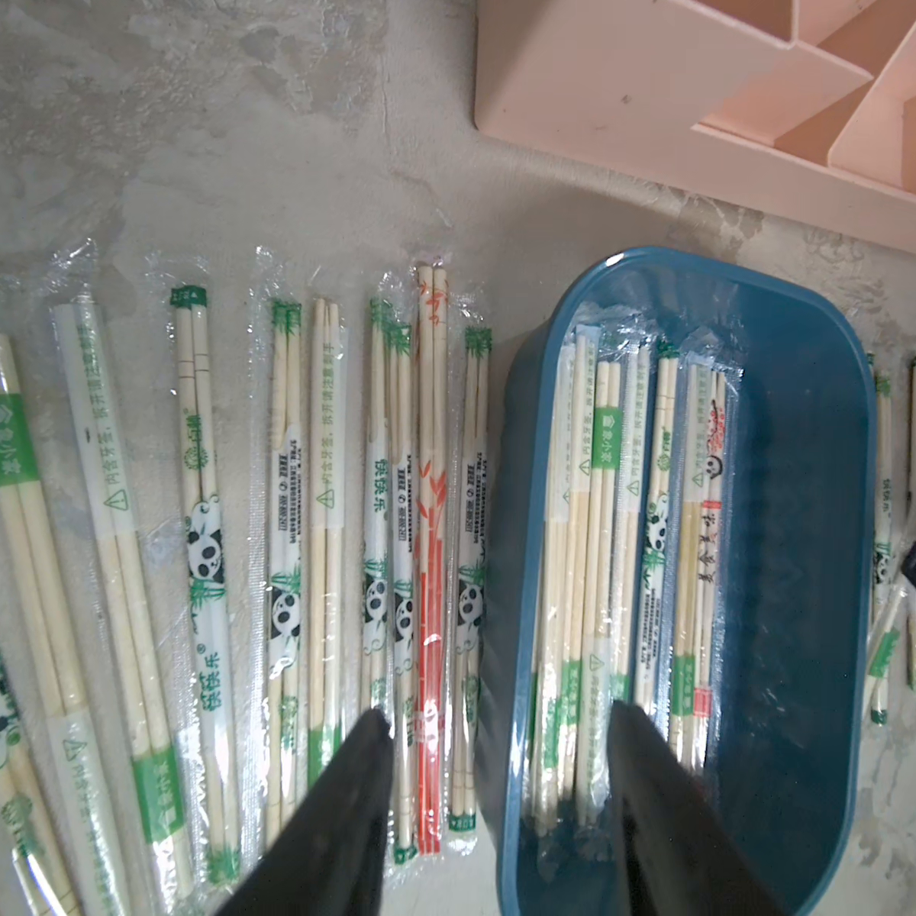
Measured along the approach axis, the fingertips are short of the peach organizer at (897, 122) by 0.256 m.
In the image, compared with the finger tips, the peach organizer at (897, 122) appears higher.
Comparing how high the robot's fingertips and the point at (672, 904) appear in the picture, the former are higher.
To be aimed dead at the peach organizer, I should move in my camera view up.
